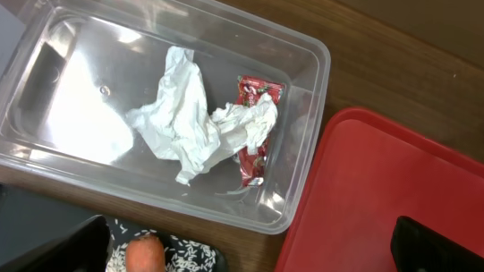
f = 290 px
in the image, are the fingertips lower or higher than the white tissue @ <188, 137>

In the image, the fingertips appear lower than the white tissue @ <188, 137>.

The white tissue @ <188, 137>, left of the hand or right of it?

Left for the white tissue @ <188, 137>.

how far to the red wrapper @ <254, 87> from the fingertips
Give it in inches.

About 10.4 in.

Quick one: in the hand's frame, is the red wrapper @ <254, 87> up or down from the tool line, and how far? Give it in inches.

Move the gripper 1.4 in down.

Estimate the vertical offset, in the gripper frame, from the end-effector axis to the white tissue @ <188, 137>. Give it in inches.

Move the gripper 2.7 in down.

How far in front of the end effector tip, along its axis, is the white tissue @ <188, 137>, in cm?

I'd say 19.9 cm.

